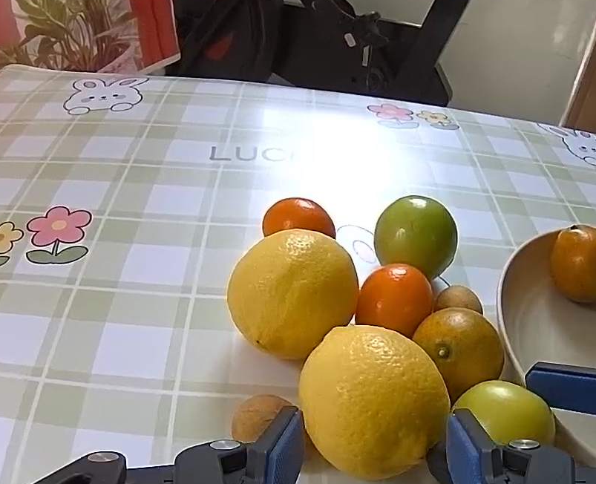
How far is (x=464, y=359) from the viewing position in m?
0.220

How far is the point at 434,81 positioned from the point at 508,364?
3.117ft

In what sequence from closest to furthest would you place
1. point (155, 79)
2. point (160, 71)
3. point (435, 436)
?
point (435, 436) < point (155, 79) < point (160, 71)

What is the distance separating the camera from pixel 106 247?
0.307 metres

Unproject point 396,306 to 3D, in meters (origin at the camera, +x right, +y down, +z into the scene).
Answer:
(0.044, 0.029, 0.247)

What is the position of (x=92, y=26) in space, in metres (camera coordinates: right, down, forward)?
(-0.417, -0.430, 0.997)

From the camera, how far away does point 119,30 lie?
105.8cm

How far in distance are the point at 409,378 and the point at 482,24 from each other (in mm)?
1282

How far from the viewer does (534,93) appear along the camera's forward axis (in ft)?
4.272

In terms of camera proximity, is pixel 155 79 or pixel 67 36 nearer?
pixel 155 79

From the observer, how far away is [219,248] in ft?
1.029

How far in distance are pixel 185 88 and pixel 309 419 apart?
36.7cm

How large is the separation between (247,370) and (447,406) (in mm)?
96

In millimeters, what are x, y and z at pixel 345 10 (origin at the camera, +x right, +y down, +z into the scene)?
(74, -411, 922)

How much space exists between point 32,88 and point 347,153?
0.307 metres

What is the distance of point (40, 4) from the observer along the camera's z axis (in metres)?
0.885

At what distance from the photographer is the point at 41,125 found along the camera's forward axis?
41.5 cm

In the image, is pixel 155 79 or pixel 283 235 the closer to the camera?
pixel 283 235

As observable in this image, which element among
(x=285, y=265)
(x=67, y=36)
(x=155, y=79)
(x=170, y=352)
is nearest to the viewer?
(x=285, y=265)

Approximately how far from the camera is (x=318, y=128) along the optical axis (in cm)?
44.1

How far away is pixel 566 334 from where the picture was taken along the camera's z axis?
0.278 metres

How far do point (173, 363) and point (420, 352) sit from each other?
11.5cm

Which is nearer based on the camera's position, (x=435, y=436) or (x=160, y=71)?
(x=435, y=436)
